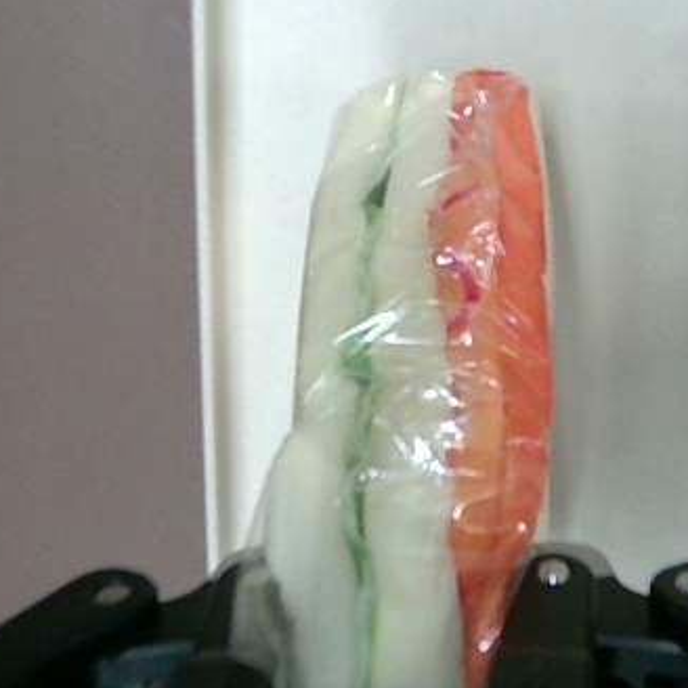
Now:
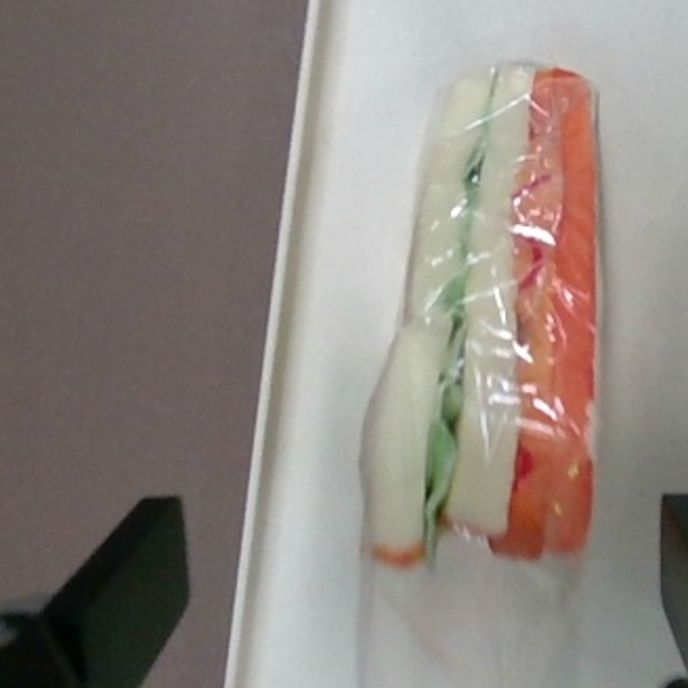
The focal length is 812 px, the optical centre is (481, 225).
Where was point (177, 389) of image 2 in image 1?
[117, 411]
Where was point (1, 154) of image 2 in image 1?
out of view
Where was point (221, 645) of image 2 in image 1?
hidden
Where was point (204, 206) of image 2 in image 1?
[115, 219]
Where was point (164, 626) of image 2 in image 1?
on the gripper
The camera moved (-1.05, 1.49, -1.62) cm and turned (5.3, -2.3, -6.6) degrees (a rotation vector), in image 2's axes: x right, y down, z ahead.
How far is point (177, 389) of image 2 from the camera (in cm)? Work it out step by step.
In image 1: (117, 411)
Lens distortion: small
Without the rotation = (117, 411) rotated by (-5.3, 2.3, 6.6) degrees = (124, 446)
Parallax in y = 446 - 389 = 57 px
Pixels from centre = 446 - 225 = 221 px
Depth = (focal length × move down - pixels from centre × move ahead) / parallax = (812 × 1.49 - 221 × (-1.62)) / 57 = (1209.88 - (-358.02)) / 57 = 1567.9 / 57 = 27.5 cm
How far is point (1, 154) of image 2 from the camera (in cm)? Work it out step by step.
In image 1: out of view, so can't triangulate
Estimated depth ≈ 26.5 cm
